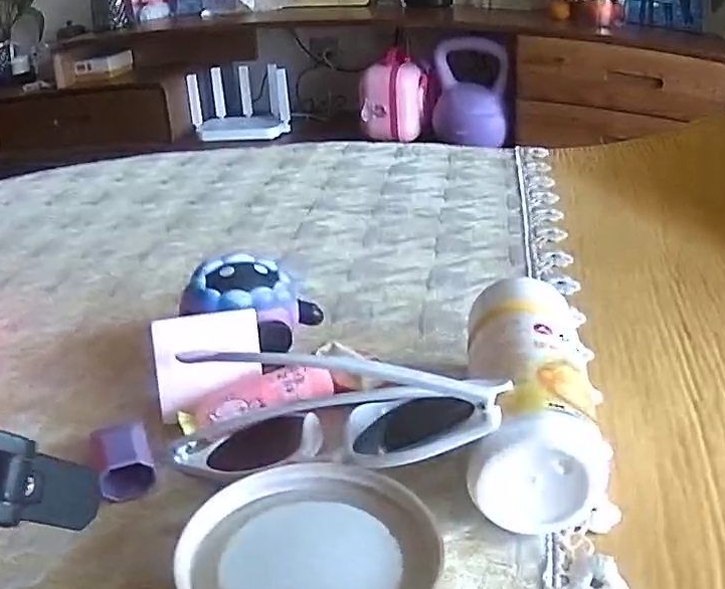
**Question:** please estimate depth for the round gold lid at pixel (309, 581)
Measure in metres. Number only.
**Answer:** 0.196

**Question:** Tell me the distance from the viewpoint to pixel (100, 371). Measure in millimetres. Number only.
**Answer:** 335

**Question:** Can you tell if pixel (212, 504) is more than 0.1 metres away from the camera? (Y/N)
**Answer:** Y

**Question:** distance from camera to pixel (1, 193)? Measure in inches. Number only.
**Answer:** 23.6

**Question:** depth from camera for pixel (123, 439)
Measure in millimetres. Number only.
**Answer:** 262

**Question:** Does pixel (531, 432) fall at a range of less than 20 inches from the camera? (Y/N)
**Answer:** Y

